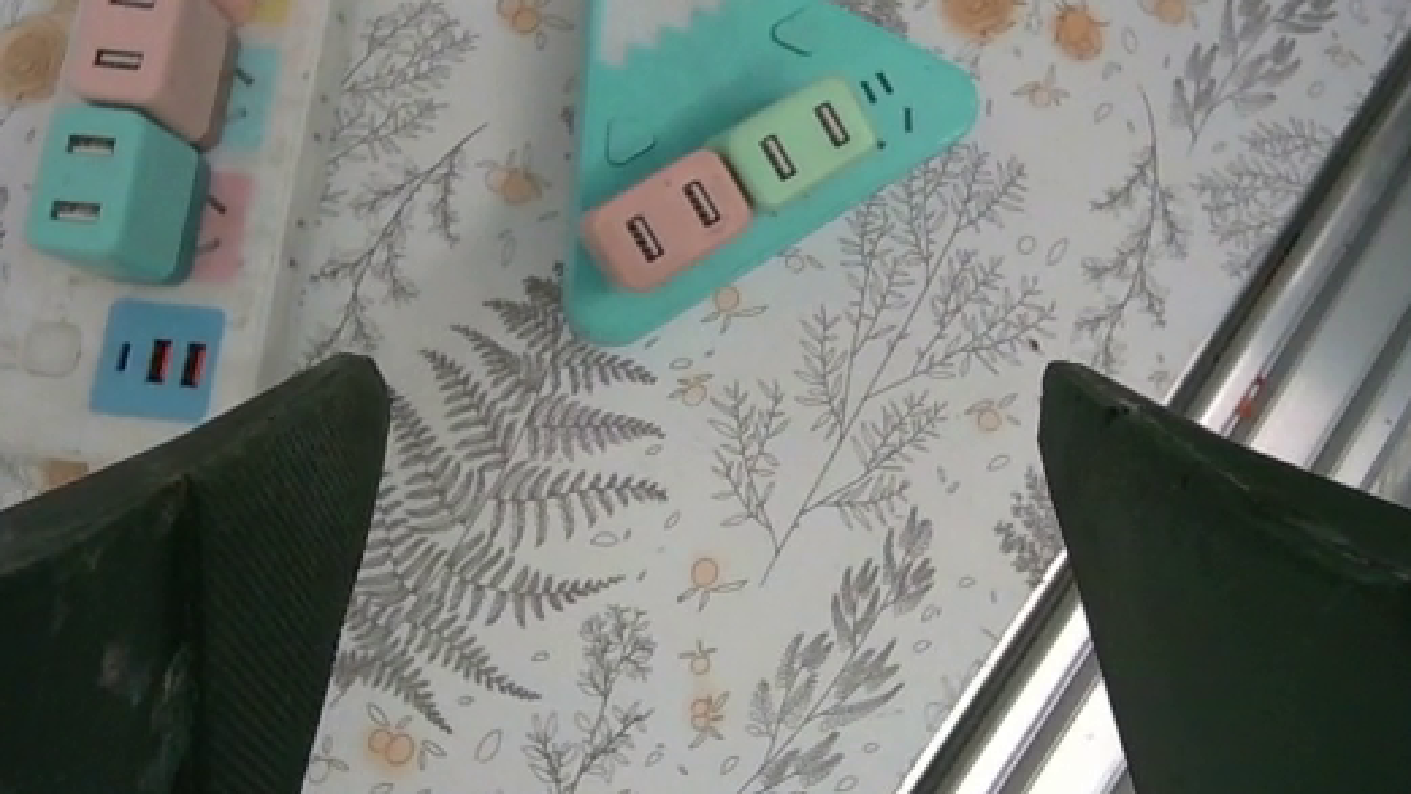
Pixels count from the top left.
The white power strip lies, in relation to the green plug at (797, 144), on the left side of it in the image.
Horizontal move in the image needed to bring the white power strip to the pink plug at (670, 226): right.
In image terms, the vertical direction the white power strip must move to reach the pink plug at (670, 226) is up.
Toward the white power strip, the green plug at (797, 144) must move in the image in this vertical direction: down.
